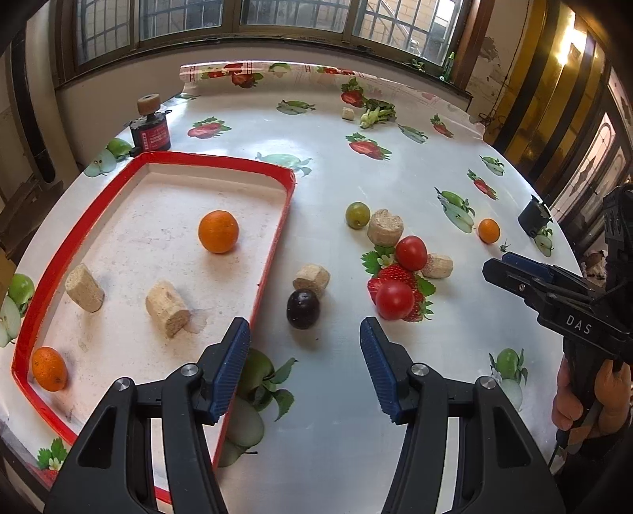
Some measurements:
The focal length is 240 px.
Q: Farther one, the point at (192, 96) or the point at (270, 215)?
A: The point at (192, 96).
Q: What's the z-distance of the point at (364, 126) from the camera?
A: 40.8 centimeters.
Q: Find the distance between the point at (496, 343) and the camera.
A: 18.7 centimeters.
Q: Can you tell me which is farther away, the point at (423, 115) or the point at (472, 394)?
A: The point at (423, 115).
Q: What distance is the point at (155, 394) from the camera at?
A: 6.5 centimeters.
